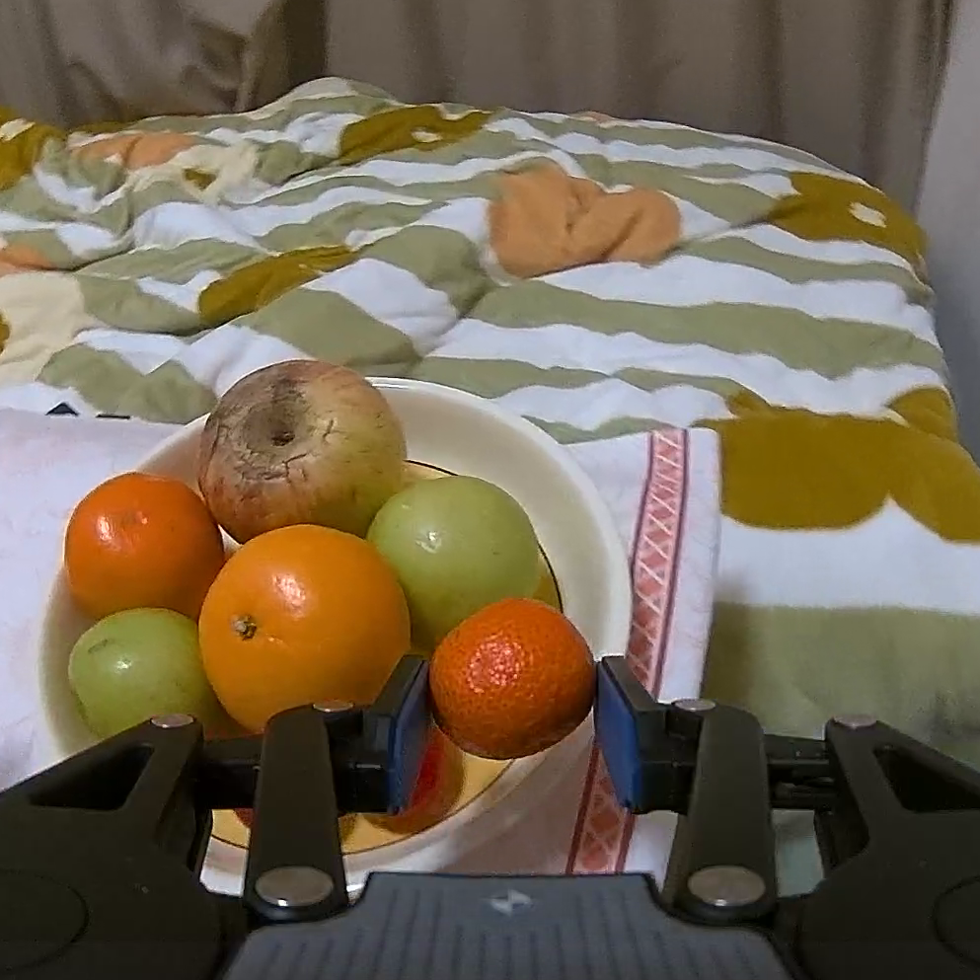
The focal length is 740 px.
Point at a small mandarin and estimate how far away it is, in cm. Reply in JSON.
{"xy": [513, 677], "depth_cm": 12.7}
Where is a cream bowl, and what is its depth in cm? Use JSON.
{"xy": [587, 494], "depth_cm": 24.4}
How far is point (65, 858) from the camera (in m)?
0.054
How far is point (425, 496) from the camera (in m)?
0.219
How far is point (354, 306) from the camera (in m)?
0.646
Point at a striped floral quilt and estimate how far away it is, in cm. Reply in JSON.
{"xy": [498, 238], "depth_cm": 74.0}
